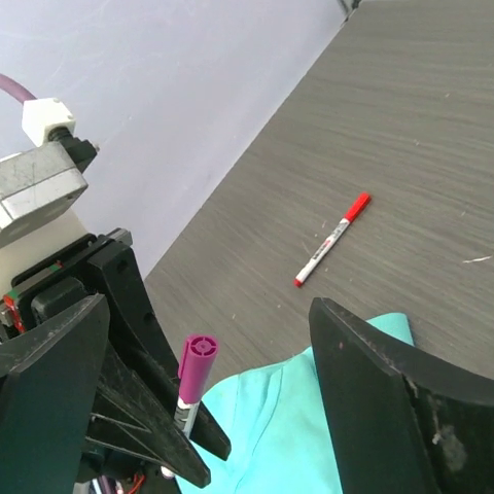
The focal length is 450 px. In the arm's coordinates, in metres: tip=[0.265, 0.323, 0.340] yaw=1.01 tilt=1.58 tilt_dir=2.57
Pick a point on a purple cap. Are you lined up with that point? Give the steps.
Purple cap: pixel (200, 345)
Where the gripper would land if lowered vertically: (463, 489)
Gap right in the picture ≈ -0.023 m
Gap up in the picture ≈ 0.005 m
Picture right, in the arm's axes = (cos(yaw), sin(yaw)) = (cos(1.01), sin(1.01)) = (0.532, 0.847)
Picture up, in the arm's axes = (-sin(yaw), cos(yaw)) = (-0.847, 0.532)
Move = gap right × picture right + gap up × picture up = -0.023 × (0.532, 0.847) + 0.005 × (-0.847, 0.532) = (-0.016, -0.017) m
New position = tip + move = (0.265, 0.323) + (-0.016, -0.017) = (0.249, 0.306) m
Distance to move = √((-0.016)² + (-0.017)²) = 0.023 m
Lined up (within 0.02 m)? 0.023 ≥ 0.02, so no
